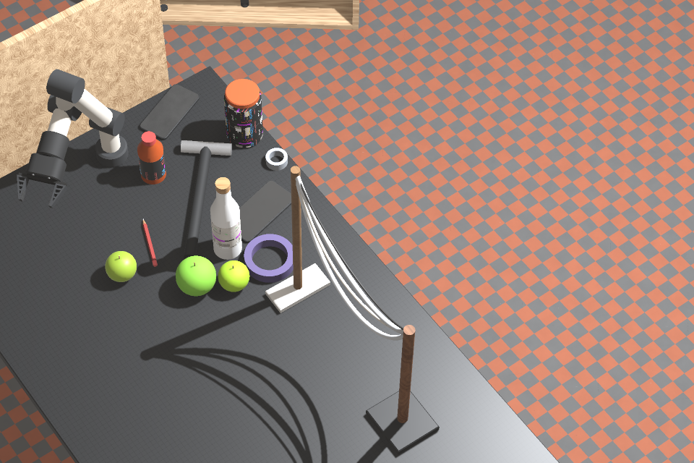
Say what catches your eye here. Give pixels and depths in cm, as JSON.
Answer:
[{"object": "jar", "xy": [243, 113], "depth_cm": 377.1}, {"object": "bottle", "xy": [151, 159], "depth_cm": 374.6}]

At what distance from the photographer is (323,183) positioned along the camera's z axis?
4.632m

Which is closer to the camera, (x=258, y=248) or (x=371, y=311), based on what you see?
(x=371, y=311)

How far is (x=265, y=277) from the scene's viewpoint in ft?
12.018

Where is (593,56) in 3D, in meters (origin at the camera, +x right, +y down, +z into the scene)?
(0.684, -0.484, 4.888)

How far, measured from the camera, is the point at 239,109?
3767 mm

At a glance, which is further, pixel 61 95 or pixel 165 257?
pixel 165 257

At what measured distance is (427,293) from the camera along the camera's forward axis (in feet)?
14.569

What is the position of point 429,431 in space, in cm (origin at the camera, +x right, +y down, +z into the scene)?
(16.1, 39.3, 346.7)

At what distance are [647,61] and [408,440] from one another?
1821 mm

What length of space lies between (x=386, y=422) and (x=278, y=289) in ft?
1.246

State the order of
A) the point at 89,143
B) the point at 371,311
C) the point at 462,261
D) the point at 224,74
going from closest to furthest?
the point at 371,311 → the point at 89,143 → the point at 462,261 → the point at 224,74

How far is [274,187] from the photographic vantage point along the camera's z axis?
380.7 centimetres

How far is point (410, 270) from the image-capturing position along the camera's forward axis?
14.693 feet

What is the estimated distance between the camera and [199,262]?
11.856 ft

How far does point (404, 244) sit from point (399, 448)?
1149 mm

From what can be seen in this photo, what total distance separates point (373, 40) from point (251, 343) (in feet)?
5.078

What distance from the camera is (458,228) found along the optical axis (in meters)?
4.554
